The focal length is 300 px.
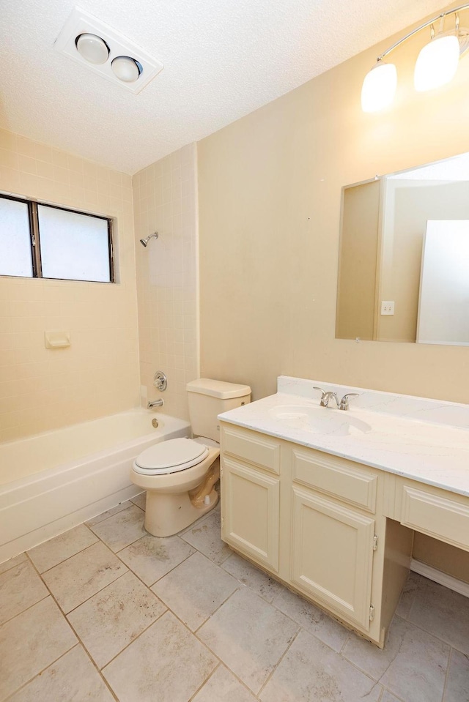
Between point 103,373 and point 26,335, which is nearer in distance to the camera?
point 26,335

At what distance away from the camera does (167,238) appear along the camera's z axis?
7.80ft

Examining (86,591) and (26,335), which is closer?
(86,591)

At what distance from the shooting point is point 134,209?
2.65 meters

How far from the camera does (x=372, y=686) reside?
99 centimetres

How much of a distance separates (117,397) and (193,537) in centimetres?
145

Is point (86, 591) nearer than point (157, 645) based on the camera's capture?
No

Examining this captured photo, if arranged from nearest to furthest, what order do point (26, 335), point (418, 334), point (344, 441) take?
point (344, 441), point (418, 334), point (26, 335)

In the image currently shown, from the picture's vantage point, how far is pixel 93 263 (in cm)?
255

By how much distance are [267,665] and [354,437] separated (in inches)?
33.5

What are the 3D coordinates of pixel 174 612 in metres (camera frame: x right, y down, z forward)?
(-0.25, 1.09, 1.25)

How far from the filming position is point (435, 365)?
128cm

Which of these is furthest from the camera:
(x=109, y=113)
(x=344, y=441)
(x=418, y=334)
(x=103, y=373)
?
(x=103, y=373)

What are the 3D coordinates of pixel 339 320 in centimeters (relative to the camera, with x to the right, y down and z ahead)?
(54, -15, 154)

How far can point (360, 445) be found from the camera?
3.53ft

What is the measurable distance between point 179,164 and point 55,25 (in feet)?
3.37

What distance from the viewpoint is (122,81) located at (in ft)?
5.03

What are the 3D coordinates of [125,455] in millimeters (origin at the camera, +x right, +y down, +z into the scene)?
(-726, 699, 2004)

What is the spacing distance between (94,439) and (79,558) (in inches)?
42.3

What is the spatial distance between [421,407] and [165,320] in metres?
1.88

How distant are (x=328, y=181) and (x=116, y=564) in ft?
7.22

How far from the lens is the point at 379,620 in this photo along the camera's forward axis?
3.34ft

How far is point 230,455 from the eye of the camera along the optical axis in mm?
1419
